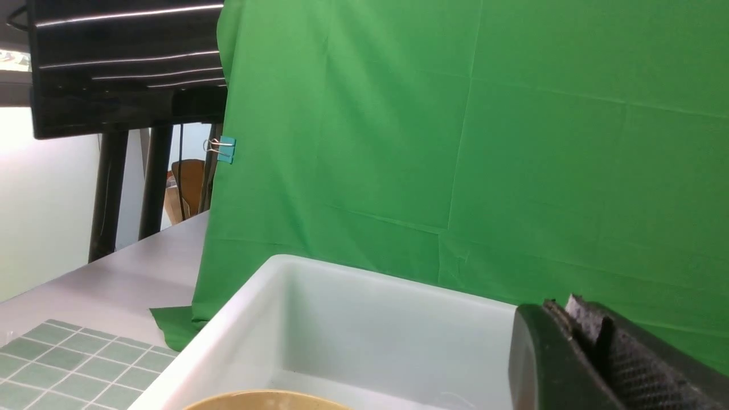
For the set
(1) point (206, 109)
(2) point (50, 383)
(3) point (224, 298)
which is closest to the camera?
(2) point (50, 383)

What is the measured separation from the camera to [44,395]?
0.49 meters

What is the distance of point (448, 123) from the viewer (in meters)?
0.60

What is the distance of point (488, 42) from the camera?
0.58 m

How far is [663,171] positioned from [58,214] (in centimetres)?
197.5

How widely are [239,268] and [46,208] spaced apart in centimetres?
153.5

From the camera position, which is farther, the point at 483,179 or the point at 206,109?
the point at 206,109

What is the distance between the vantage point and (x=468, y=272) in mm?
633

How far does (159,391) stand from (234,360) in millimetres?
125

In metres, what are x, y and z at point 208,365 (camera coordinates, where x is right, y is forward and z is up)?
(-0.116, 0.380, -0.113)

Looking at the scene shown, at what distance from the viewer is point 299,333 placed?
634 millimetres

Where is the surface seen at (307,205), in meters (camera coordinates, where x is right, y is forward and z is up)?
(-0.073, 0.638, 0.007)

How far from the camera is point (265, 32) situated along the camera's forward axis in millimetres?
603

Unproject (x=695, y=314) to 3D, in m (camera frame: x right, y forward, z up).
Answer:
(0.391, 0.614, -0.122)

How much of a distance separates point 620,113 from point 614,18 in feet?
0.34

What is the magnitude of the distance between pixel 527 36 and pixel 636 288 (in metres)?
0.32

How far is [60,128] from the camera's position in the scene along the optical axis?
2.038 feet

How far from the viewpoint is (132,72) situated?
0.71 m

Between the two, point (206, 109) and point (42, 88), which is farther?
point (206, 109)

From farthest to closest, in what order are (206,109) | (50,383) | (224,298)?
(206,109), (224,298), (50,383)

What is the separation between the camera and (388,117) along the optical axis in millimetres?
607

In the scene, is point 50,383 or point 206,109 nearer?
point 50,383

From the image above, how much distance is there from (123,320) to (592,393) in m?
0.68
